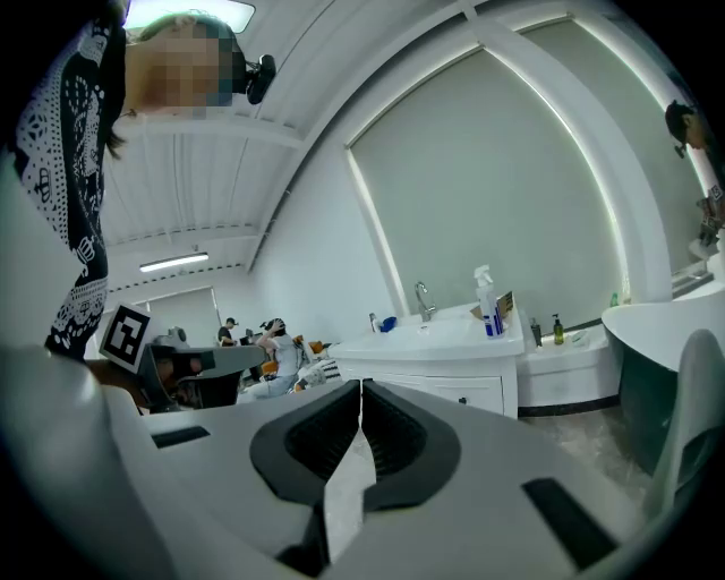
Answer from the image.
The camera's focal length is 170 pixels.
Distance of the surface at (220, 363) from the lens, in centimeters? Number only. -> 14.7
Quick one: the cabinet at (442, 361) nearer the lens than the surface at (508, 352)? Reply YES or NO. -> NO
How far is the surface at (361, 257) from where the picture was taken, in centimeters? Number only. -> 141.9
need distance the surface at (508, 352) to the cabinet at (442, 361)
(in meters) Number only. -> 0.244
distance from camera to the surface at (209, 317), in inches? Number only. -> 131.0
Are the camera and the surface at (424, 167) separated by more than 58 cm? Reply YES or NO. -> YES
